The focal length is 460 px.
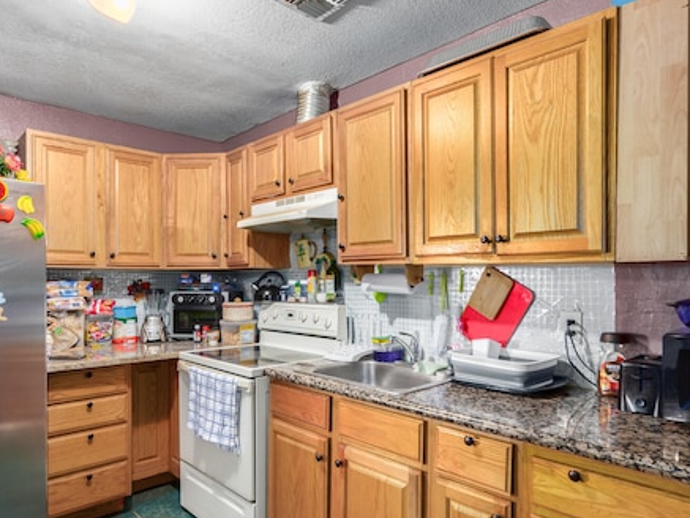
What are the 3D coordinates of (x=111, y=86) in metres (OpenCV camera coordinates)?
(-1.38, -1.02, 2.68)

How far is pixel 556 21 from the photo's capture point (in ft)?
6.66

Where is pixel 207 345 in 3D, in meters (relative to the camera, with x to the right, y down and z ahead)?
(-0.94, 0.59, 3.04)

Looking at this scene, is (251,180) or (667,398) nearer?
(667,398)

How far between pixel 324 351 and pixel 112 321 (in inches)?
58.3

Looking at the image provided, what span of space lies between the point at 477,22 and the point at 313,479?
216 centimetres

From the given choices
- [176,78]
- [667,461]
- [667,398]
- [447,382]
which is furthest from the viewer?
[176,78]

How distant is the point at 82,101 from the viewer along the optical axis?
2892mm

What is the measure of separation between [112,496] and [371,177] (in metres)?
2.22

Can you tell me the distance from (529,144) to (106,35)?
1.94 m

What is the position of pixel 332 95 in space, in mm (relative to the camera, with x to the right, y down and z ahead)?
(-87, -1007, 2894)

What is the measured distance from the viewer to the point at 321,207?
2.37 metres

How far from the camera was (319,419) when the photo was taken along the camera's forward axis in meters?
1.88

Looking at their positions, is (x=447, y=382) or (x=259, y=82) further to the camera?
(x=259, y=82)

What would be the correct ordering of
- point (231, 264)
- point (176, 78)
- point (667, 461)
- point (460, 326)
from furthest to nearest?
point (231, 264) → point (176, 78) → point (460, 326) → point (667, 461)

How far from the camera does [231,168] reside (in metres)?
3.13

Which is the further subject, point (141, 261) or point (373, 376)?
point (141, 261)

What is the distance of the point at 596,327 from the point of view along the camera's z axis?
71.2 inches

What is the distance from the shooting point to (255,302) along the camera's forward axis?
10.4 ft

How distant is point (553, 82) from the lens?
1.64 metres

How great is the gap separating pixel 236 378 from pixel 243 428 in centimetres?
24

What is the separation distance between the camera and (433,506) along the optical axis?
4.90 ft

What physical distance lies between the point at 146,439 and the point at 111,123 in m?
2.17
